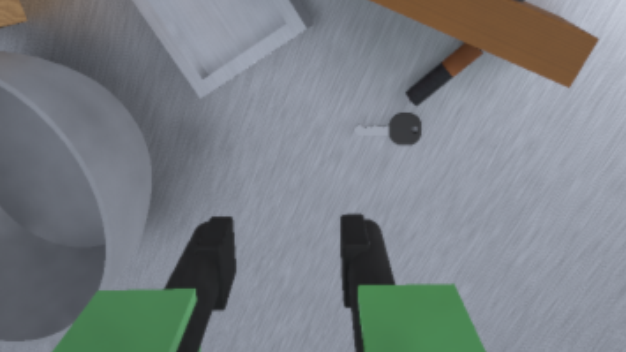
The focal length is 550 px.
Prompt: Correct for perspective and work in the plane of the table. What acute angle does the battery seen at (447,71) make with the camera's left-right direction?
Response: 44°

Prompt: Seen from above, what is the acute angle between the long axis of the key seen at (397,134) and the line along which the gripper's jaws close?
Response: 3°

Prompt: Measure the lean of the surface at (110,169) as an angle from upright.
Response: 5°

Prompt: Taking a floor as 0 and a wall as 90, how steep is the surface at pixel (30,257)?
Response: 69°

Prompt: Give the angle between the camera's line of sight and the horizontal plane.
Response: 64°

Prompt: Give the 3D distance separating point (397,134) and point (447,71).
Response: 4.6 centimeters

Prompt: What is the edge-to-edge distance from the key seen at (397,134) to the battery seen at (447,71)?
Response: 0.7 centimeters

